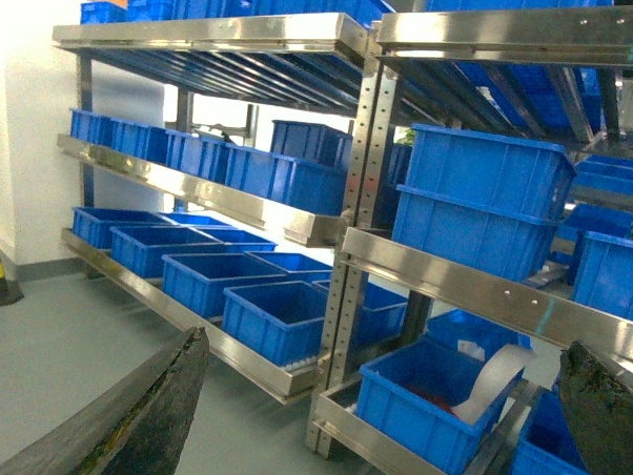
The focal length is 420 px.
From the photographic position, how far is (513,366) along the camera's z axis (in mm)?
1399

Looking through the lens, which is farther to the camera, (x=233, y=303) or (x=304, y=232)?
(x=233, y=303)

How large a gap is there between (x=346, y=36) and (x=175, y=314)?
4.279ft

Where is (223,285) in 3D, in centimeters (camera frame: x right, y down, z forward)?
(-38.3, 19.9, 175.1)

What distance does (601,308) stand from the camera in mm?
836

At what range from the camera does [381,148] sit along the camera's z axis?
1.214 m

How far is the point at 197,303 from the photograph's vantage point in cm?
173.7

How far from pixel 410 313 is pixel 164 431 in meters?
1.901

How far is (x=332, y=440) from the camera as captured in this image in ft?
4.935

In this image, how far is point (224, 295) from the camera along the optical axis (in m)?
1.762

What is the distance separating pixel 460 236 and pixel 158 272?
1.536 meters

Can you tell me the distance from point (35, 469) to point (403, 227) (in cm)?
106.8

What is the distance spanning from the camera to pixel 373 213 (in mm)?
1265

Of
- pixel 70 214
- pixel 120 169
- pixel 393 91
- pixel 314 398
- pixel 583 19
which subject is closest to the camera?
pixel 583 19

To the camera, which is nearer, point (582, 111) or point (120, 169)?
point (582, 111)

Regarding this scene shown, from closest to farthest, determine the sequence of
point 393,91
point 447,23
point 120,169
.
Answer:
point 447,23
point 393,91
point 120,169

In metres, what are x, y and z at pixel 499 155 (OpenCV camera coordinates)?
(0.414, -0.186, 0.937)

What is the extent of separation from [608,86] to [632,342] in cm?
61.9

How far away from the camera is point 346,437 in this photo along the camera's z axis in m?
1.268

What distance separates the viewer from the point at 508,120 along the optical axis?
5.352 ft

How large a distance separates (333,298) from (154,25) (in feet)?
4.105

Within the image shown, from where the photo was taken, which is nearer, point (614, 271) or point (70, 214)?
point (614, 271)

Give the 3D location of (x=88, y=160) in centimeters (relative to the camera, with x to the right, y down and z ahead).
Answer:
(-117.8, -40.1, 220.5)
